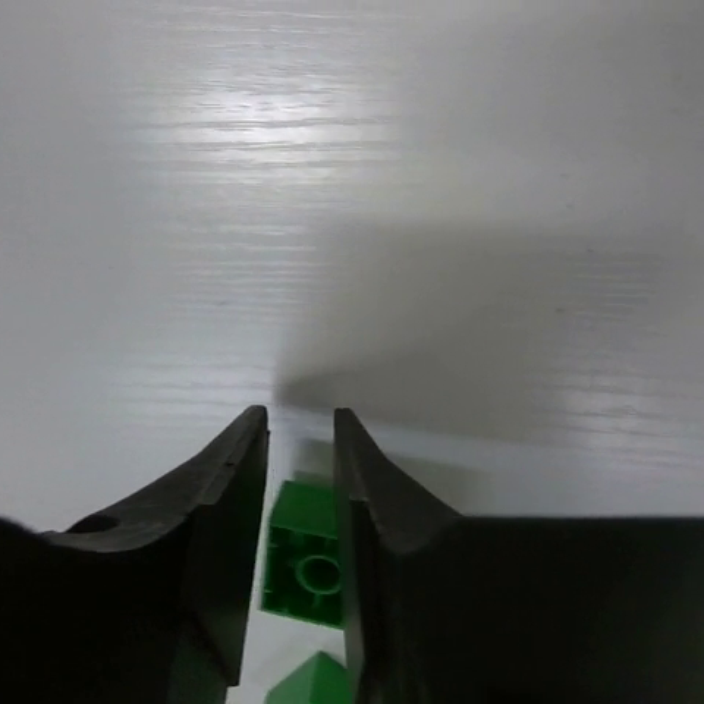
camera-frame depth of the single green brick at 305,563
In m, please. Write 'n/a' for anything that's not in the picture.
Roughly 0.153 m from the viewpoint.
